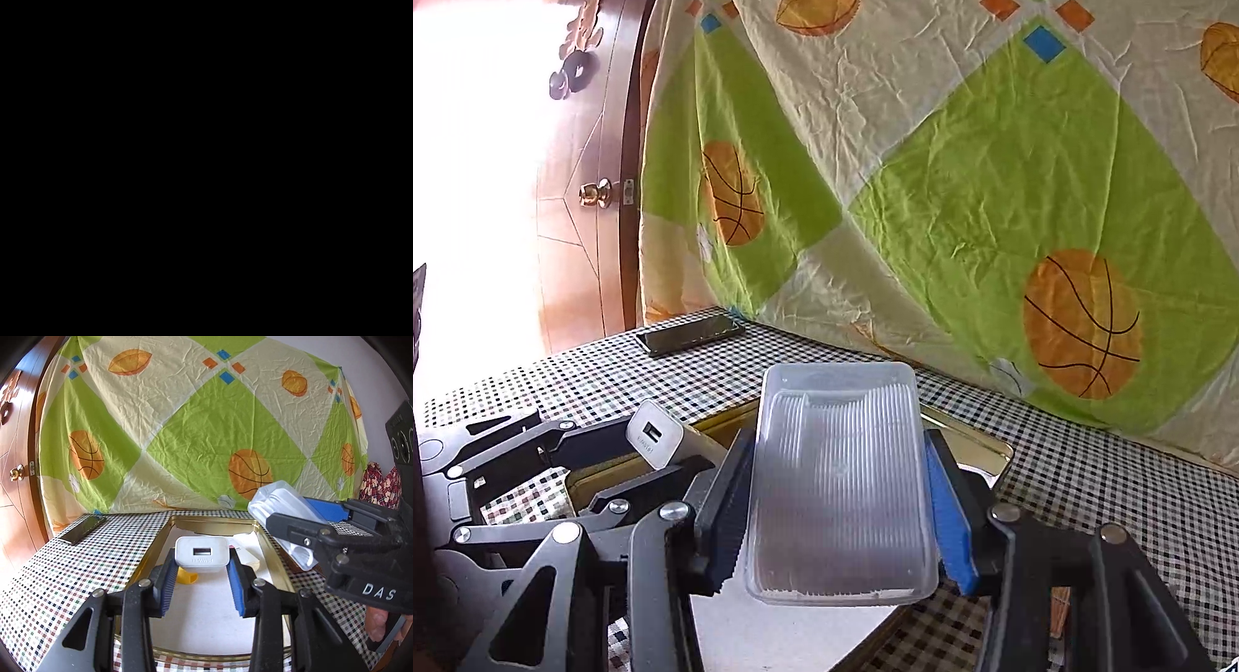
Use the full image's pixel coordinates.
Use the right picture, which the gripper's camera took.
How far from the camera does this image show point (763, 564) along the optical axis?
8.9 centimetres

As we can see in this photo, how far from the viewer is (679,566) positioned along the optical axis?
61mm

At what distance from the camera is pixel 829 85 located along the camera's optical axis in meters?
0.415

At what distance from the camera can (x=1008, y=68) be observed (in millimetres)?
304

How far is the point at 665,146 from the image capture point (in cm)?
58.5

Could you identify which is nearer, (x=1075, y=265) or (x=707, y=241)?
(x=1075, y=265)

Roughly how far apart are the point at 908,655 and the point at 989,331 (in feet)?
1.140

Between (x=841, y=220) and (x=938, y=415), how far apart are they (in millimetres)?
288

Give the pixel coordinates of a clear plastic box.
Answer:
[839,484]

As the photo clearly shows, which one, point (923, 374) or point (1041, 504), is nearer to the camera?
point (1041, 504)

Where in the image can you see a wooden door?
(586, 210)

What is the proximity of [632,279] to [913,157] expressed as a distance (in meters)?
0.611

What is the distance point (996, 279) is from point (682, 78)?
2.026 ft

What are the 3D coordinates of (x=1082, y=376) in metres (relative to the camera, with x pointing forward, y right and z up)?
(0.353, 0.285, -0.044)

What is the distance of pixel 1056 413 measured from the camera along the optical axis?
1.318ft

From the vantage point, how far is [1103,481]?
294 mm

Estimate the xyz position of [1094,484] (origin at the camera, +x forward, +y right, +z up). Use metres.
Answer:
(0.293, 0.269, -0.149)

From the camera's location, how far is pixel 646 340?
1.676 ft
